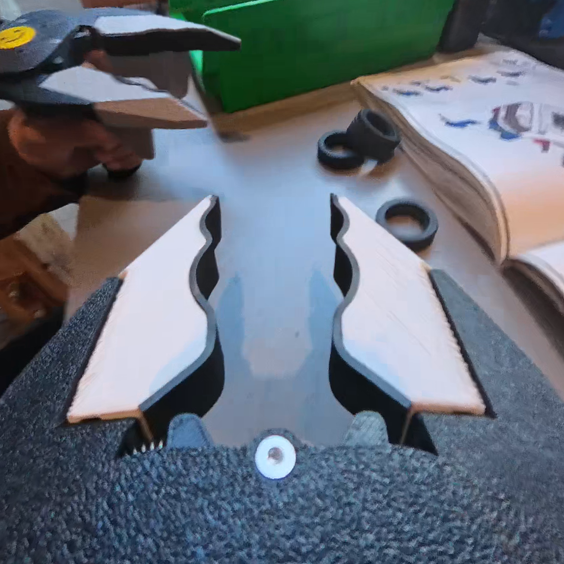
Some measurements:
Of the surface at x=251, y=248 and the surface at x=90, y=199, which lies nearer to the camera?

surface at x=251, y=248

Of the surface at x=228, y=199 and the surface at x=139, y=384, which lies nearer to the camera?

surface at x=139, y=384

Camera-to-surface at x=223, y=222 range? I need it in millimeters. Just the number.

275

